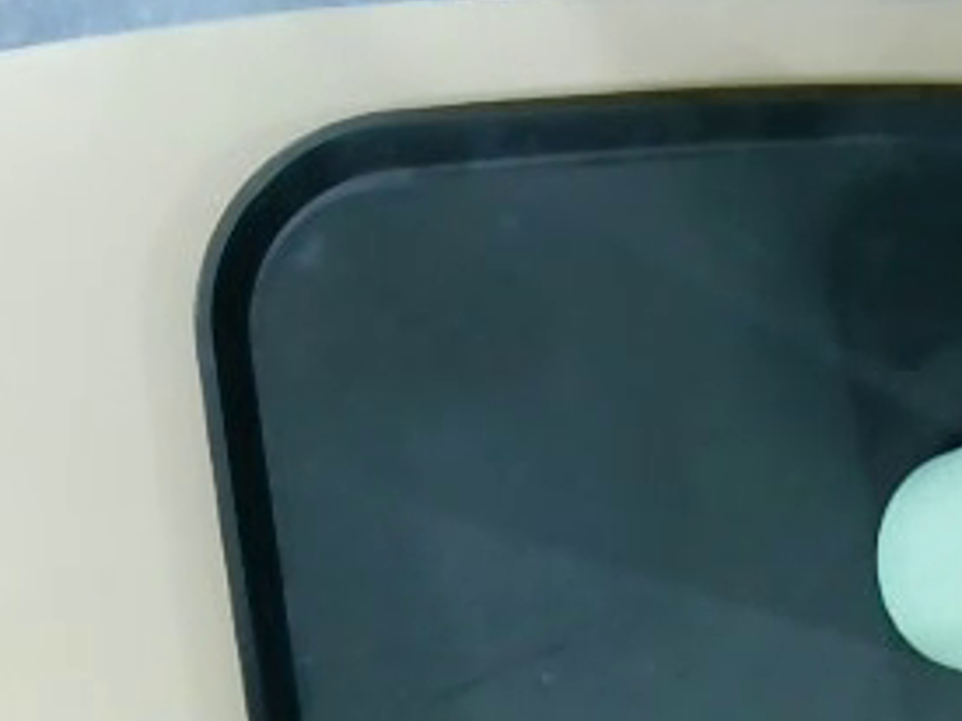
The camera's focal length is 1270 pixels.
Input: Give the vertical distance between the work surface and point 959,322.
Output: 0 millimeters
